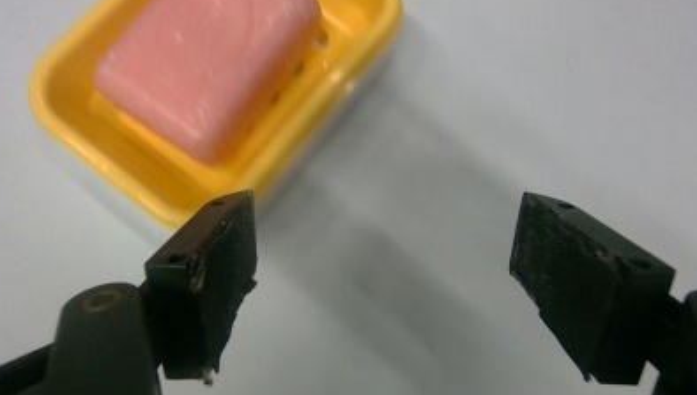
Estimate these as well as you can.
From the viewpoint of this photo, pixel (168,178) is 0.152 m away.
Relative to the camera, pixel (121,243) sits at a depth of 0.163 m.
The estimated depth of pixel (276,193) from the camera is 0.169 m.
The z-distance from the camera to pixel (451,208) is 0.173 m.
Pixel (451,208) lies at a distance from pixel (108,216) of about 0.150 m.
Seen from the camera, pixel (236,271) lies at a depth of 0.084 m.
